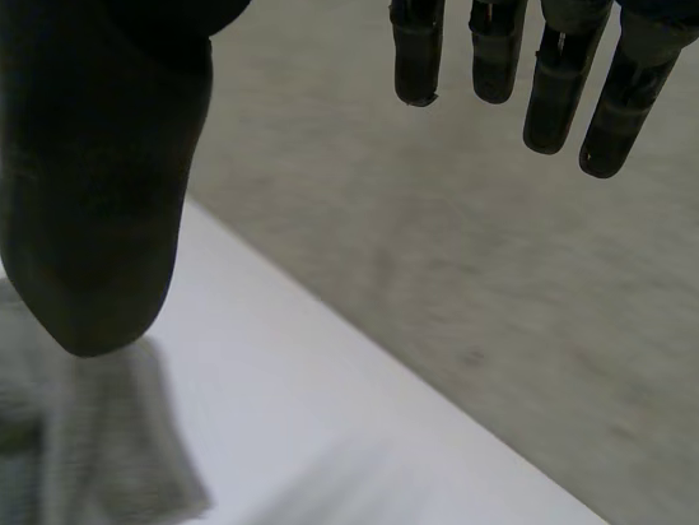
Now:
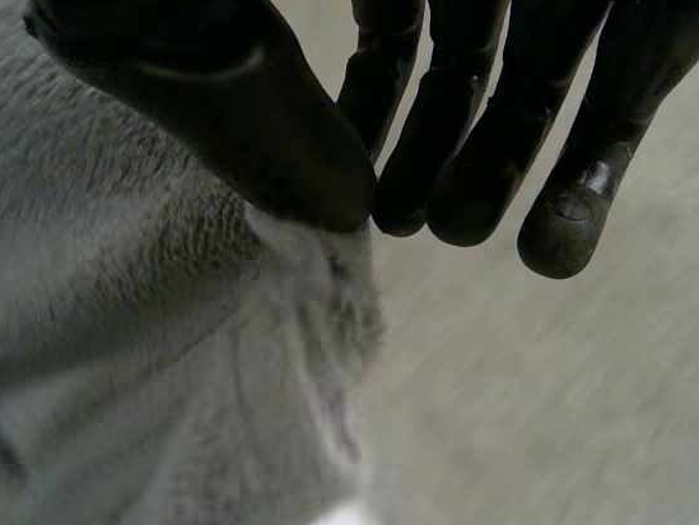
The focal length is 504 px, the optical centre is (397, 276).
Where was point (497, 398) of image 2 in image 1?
[653, 317]
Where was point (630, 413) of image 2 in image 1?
out of view
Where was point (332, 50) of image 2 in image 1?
[354, 7]
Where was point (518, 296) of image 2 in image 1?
[645, 200]
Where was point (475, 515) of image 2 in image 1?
[666, 445]
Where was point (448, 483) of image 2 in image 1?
[626, 420]
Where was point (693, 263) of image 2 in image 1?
out of view
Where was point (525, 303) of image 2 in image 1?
[655, 206]
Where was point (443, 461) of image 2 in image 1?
[613, 399]
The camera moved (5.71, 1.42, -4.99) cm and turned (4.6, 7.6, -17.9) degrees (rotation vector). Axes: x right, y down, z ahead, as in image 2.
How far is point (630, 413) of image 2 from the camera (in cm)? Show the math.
Same point in image 1: out of view, so can't triangulate
Depth by eye: about 63.6 cm
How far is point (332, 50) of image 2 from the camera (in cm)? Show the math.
Same point in image 1: (354, 7)
Lens distortion: small
With the camera's turn undone = (354, 7) rotated by (-4.6, -7.6, 17.9) degrees = (367, 44)
Disparity in x = 367 - 332 = 35 px
Pixels from centre = 367 - 397 = -30 px
Depth = (focal length * move right - pixels from centre * move ahead) / disparity = (504 * 5.71 - (-30) * (-4.99)) / 35 = (2877.84 - 149.7) / 35 = 2728.14 / 35 = 77.9 cm
